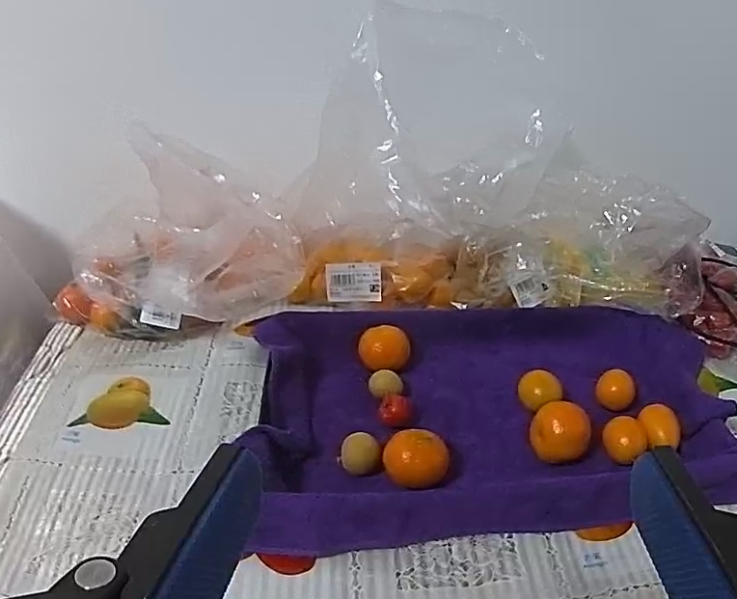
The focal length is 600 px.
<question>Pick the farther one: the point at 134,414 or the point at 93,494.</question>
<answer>The point at 134,414</answer>
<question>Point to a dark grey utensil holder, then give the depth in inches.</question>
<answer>I don't see any dark grey utensil holder in this image.</answer>
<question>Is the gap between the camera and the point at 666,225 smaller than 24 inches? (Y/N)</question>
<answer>Y</answer>
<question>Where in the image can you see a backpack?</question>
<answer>I can't answer that: there isn't a backpack in the photo.</answer>
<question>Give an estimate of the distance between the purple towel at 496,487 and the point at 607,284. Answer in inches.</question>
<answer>Roughly 9.6 inches</answer>
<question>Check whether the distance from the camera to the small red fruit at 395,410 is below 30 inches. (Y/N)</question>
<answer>Y</answer>
